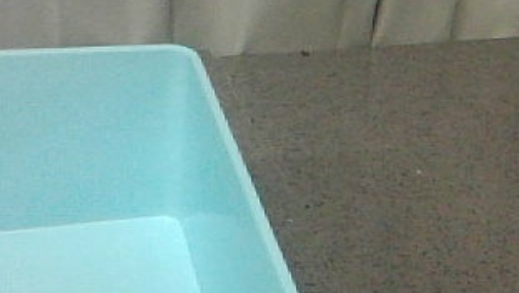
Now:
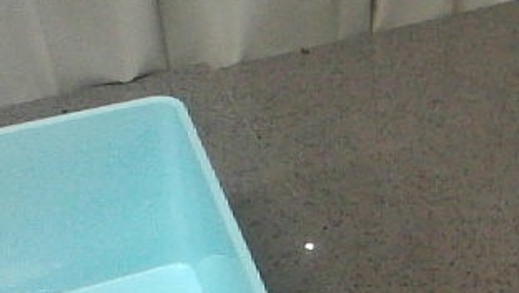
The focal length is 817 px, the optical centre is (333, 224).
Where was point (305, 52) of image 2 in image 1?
[305, 54]
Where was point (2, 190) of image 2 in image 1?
[6, 112]
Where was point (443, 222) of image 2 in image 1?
[420, 216]
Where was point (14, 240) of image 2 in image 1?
[8, 165]
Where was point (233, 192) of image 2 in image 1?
hidden
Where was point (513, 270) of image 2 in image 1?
[481, 266]
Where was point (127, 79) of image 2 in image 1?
hidden
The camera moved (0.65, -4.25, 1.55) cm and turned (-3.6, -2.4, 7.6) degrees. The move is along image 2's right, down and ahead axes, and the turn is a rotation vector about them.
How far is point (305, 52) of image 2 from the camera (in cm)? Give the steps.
In image 1: (305, 54)
Lens distortion: small
Without the rotation = (305, 54) rotated by (3.6, 2.4, -7.6) degrees = (313, 3)
Shift in y = 3 - 52 = -49 px
Pixels from centre = 3 - 224 = -221 px
Depth = (focal length * move down - pixels from centre * move ahead) / shift = (817 * (-4.25) - (-221) * 1.55) / (-49) = (-3472.25 - (-342.55)) / (-49) = -3129.7 / (-49) = 63.9 cm
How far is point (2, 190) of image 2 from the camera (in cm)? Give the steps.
In image 1: (6, 112)
Lens distortion: small
Without the rotation = (6, 112) rotated by (3.6, 2.4, -7.6) degrees = (27, 103)
Shift in y = 103 - 190 = -87 px
Pixels from centre = 103 - 224 = -121 px
Depth = (focal length * move down - pixels from centre * move ahead) / shift = (817 * (-4.25) - (-121) * 1.55) / (-87) = (-3472.25 - (-187.55)) / (-87) = -3284.7 / (-87) = 37.8 cm
